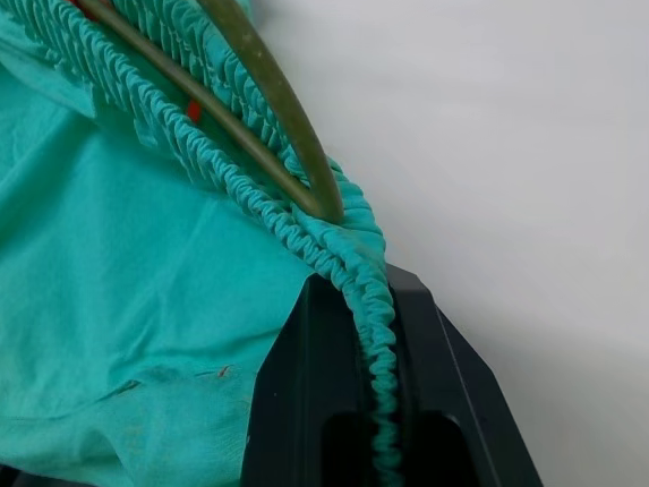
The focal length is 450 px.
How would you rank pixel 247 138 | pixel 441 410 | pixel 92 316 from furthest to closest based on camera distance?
1. pixel 92 316
2. pixel 247 138
3. pixel 441 410

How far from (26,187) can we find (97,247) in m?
0.034

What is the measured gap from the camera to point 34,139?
131mm

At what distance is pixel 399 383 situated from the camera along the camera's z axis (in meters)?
0.063

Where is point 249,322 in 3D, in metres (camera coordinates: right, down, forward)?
(-0.017, 0.018, 0.101)

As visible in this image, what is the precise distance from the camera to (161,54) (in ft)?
0.285

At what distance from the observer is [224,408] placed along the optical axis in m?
0.094

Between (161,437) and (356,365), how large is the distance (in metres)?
0.058

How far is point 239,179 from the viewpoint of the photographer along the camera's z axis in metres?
0.080

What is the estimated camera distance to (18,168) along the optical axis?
5.06 inches

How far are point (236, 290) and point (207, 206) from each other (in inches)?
0.93

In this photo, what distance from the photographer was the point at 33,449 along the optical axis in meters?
0.115

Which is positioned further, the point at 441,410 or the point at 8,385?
the point at 8,385

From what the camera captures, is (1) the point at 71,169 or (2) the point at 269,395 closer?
(2) the point at 269,395

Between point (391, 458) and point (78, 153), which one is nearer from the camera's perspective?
point (391, 458)

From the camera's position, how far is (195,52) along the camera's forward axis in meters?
0.084

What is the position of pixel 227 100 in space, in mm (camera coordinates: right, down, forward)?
(-19, -28, 85)

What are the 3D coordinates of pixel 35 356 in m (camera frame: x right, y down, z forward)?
(-0.081, 0.032, 0.123)

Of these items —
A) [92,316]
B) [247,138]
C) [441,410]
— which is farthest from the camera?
[92,316]

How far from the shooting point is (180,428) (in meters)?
0.095

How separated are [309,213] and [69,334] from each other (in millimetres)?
85

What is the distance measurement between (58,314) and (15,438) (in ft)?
0.115

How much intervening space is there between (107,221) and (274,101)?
82 mm
